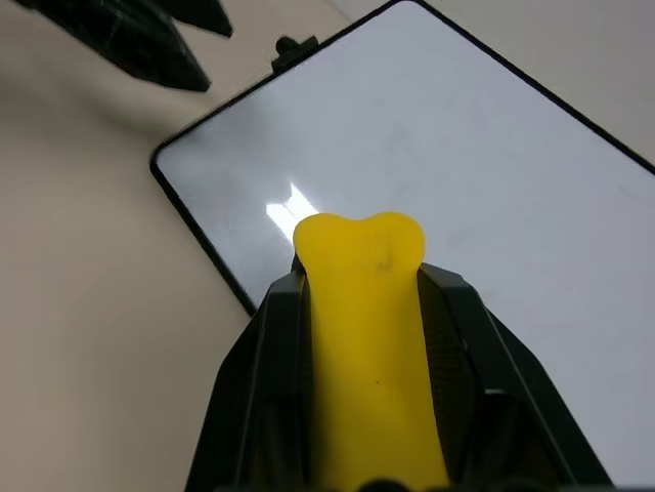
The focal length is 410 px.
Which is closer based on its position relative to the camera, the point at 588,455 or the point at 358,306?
the point at 588,455

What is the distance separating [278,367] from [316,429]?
24mm

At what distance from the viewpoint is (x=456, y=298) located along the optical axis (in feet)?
0.251

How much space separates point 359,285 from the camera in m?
0.097

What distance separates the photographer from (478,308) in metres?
0.074

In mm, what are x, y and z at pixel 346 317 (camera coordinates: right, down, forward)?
(6, 16, 93)

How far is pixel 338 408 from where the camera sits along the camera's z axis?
0.082 meters

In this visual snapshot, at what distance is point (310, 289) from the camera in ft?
0.313

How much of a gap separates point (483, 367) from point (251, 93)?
179mm

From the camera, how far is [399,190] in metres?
0.178

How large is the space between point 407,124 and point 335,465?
0.157m

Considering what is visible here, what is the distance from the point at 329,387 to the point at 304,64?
17.8 centimetres

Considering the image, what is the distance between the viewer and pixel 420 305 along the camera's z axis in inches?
3.72

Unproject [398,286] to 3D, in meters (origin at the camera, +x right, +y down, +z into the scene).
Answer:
(0.018, 0.010, 0.097)

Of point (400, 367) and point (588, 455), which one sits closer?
point (588, 455)

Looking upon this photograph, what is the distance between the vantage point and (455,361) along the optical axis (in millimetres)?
69

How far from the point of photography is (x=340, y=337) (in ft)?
0.295

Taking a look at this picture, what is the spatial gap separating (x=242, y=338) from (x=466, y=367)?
0.126ft

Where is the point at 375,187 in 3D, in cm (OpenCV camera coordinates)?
(2.3, -2.6, 17.9)

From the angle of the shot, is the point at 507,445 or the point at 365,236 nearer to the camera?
the point at 507,445

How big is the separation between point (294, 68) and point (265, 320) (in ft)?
0.570
